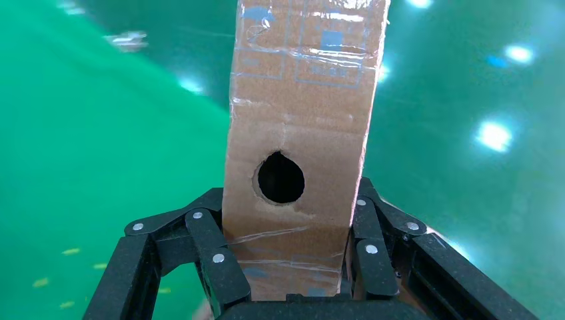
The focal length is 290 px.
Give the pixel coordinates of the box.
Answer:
(300, 99)

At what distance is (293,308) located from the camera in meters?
0.065
